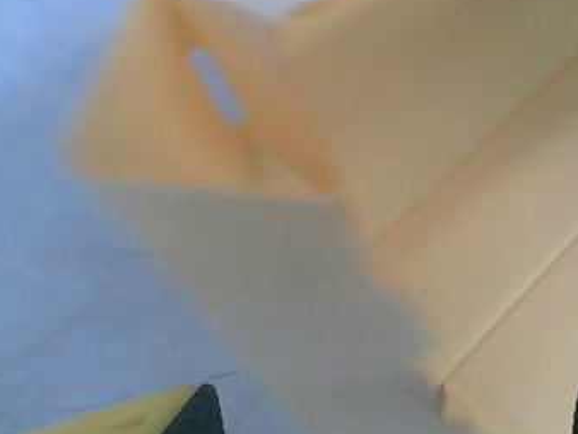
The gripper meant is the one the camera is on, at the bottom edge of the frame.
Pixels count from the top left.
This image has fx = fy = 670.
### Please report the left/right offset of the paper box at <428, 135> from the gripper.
right by 0.010 metres

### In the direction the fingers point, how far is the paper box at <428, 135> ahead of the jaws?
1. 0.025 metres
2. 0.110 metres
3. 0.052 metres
2. 0.110 metres

